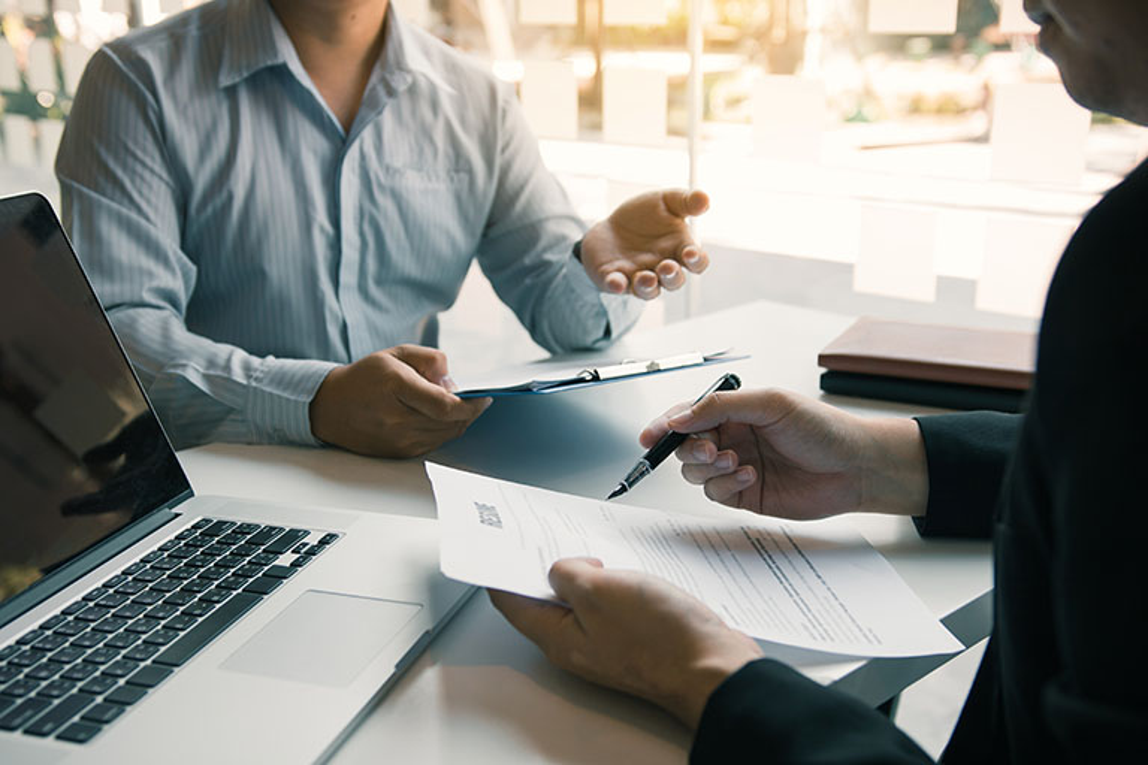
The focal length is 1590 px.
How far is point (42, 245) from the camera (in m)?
0.875
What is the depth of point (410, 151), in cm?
139.5
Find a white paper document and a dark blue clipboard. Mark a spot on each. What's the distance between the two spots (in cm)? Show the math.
White paper document: pixel (695, 562), depth ≈ 88.8 cm
Dark blue clipboard: pixel (604, 374), depth ≈ 106.9 cm
Difference across the image ≈ 11.6 cm
Depth difference = 106.9 - 88.8 = 18.1 cm
Straight-line distance = √(difference across the image² + depth difference²) = √(11.6² + 18.1²) = 21.5 cm
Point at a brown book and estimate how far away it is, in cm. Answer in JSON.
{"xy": [934, 353], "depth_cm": 120.3}
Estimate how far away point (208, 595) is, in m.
0.836
